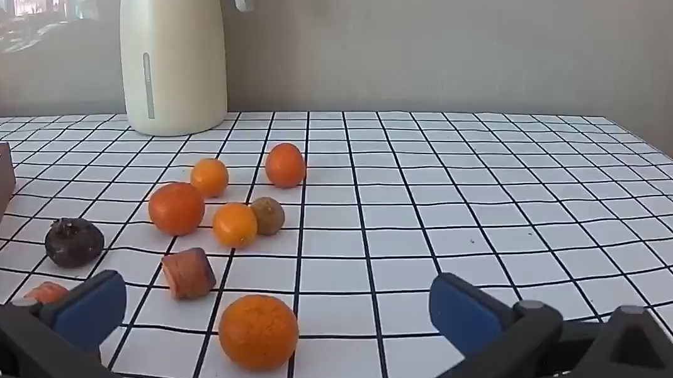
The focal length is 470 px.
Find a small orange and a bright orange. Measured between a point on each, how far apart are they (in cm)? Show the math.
Small orange: at (236, 227), depth ≈ 31.5 cm
Bright orange: at (257, 326), depth ≈ 20.8 cm
Difference in the image plane ≈ 3.8 cm
Depth difference = 31.5 - 20.8 = 10.7 cm
Straight-line distance = sqrt(difference in the image plane^2 + depth difference^2) = sqrt(3.8^2 + 10.7^2) = 11.4 cm
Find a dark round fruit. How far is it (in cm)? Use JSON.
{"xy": [75, 241], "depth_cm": 29.6}
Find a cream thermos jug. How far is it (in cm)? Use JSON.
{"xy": [170, 3], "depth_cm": 50.0}
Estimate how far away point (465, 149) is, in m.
0.490
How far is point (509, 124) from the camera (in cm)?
56.4
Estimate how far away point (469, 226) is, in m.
0.341
